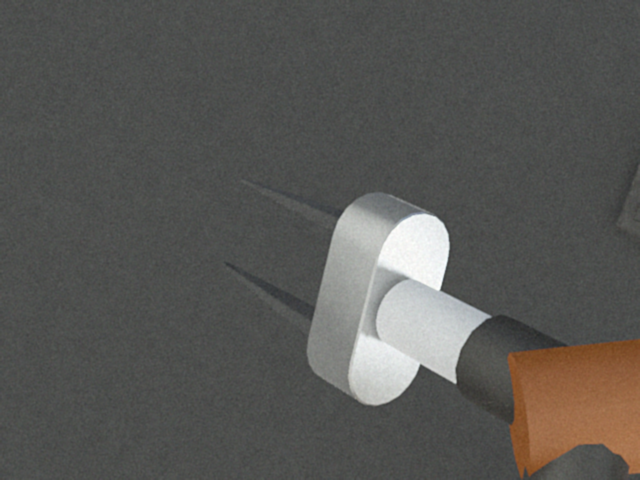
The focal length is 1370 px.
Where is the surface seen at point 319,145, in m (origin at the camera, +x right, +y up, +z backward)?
(0.000, 0.079, -1.149)

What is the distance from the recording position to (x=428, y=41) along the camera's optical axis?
3.811 ft

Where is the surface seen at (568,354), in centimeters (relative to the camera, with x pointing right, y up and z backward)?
(12.2, -5.6, -67.1)

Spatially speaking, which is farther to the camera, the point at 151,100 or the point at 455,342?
the point at 151,100

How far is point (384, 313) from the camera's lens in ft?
2.516

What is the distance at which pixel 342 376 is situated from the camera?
2.573 feet

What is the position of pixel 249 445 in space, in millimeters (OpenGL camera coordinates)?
(-57, -167, -1116)

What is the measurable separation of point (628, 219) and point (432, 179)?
16.4 centimetres

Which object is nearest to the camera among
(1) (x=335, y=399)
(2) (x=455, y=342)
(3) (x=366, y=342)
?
(2) (x=455, y=342)

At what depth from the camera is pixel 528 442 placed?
65.4 cm

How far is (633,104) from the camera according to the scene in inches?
45.45

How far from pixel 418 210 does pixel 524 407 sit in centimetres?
16.0

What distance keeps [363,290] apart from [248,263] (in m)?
0.376

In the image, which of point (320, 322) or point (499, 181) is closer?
point (320, 322)

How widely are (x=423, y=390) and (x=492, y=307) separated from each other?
0.089 m

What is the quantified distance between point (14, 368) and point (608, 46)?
1.853ft

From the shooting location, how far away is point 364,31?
1163 millimetres

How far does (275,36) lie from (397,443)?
356 mm

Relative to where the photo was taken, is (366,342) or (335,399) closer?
(366,342)

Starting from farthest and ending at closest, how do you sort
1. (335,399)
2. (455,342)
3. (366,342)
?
1. (335,399)
2. (366,342)
3. (455,342)

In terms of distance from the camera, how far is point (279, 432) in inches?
43.98

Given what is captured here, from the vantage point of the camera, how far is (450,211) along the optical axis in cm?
114.2

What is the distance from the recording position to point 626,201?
1.135 meters
